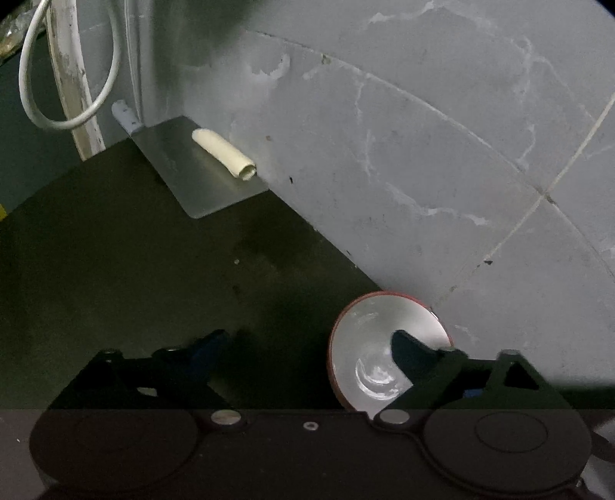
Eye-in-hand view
Q1. Identify whichever of pixel <228, 279> and pixel <534, 142> lies farther from the camera. Reply in plain English.
A1. The farther one is pixel <228, 279>.

Q2. Would you say pixel <509, 129> or pixel <80, 316> is farther from the camera? Reply in plain English.
A2. I'd go with pixel <80, 316>.

Q3. Can you tell if pixel <479, 144> is more than 6 cm away from the camera? True or false?
A3. True.

Q4. Depth estimate for pixel <397, 49>, please. Answer in cm. Reply in plain English.
A4. Roughly 11.2 cm.

Q5. What's the depth of pixel <474, 92> in this frame, in cm? Reply in plain English.
A5. Roughly 10.0 cm.

Q6. Pixel <228, 279> and pixel <509, 129>: distance, in cm? Reply in plain English.
A6. It's about 20.1 cm.

